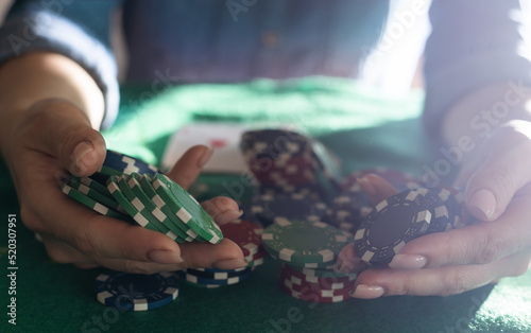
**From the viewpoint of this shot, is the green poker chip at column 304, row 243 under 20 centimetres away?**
No.

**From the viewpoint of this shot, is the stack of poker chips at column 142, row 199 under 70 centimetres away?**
Yes.

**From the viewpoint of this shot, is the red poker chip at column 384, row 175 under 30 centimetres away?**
No.

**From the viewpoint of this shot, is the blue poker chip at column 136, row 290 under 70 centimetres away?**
Yes.

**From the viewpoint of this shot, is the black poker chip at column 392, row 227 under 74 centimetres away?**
Yes.

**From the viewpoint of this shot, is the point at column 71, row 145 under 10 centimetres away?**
No.

